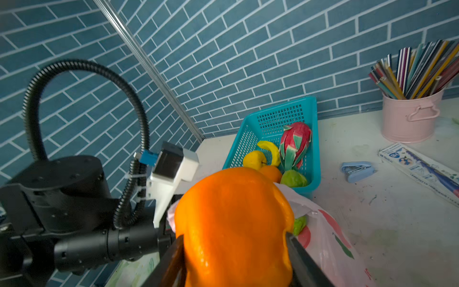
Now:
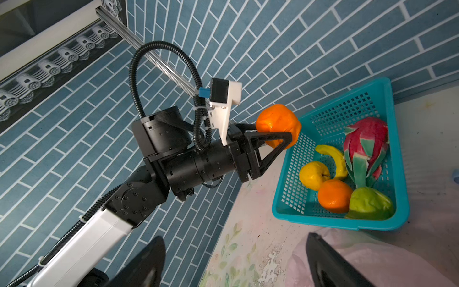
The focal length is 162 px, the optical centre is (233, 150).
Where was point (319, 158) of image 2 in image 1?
[260, 150]
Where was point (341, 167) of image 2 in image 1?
[276, 158]
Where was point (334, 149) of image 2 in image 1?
[272, 144]
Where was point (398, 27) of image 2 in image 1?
[326, 63]
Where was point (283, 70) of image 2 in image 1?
[243, 68]
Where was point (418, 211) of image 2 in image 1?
[321, 190]
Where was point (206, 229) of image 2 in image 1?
hidden
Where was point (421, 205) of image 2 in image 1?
[323, 186]
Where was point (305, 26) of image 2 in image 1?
[269, 36]
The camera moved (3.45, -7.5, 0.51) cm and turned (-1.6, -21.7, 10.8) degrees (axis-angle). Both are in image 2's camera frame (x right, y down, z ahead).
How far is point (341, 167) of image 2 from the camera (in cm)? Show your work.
Same point in image 1: (276, 158)
Lens distortion: small
Without the rotation = (276, 158) rotated by (1.6, 21.7, -10.8) degrees = (353, 138)
Disparity in y = 138 - 167 = -29 px
Pixels from centre = 138 - 150 = -12 px
Depth = (focal length · move down - pixels from centre · move ahead) / disparity = (162 · (-7.5) - (-12) · 0.51) / (-29) = (-1215 - (-6.12)) / (-29) = -1208.88 / (-29) = 41.7 cm
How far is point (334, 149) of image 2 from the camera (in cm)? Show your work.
Same point in image 1: (272, 144)
Lens distortion: small
Without the rotation = (272, 144) rotated by (1.6, 21.7, -10.8) degrees = (344, 123)
Disparity in y = 123 - 149 = -26 px
Pixels from centre = 123 - 150 = -27 px
Depth = (focal length · move down - pixels from centre · move ahead) / disparity = (162 · (-7.5) - (-27) · 0.51) / (-26) = (-1215 - (-13.77)) / (-26) = -1201.23 / (-26) = 46.2 cm
